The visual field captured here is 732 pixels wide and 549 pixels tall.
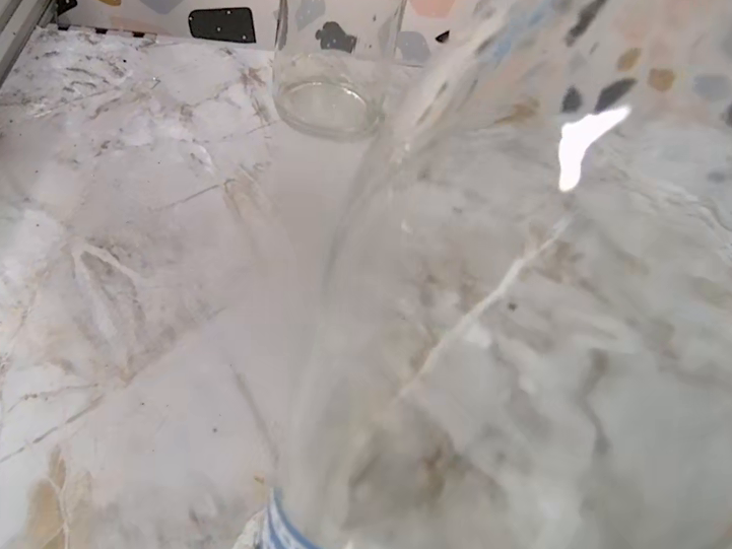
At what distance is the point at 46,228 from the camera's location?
0.333 meters

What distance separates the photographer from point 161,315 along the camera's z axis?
12.16 inches

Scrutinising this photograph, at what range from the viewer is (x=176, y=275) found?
1.078ft

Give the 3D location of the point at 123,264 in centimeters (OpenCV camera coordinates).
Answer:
(-12.2, -0.5, 32.6)

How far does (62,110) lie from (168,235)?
13.1 cm

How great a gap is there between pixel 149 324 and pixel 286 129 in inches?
7.08

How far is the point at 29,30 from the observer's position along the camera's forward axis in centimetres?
48.5

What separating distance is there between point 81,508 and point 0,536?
0.028 metres

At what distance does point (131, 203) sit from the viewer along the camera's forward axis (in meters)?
0.359

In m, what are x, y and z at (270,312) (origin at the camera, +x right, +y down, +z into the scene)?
(-0.048, 0.017, 0.324)

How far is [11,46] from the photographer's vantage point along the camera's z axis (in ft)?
1.483

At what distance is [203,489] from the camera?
9.97 inches

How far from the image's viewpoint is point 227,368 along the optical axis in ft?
0.969

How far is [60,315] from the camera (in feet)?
0.972

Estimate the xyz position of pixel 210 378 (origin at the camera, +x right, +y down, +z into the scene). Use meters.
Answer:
(-0.069, 0.042, 0.290)
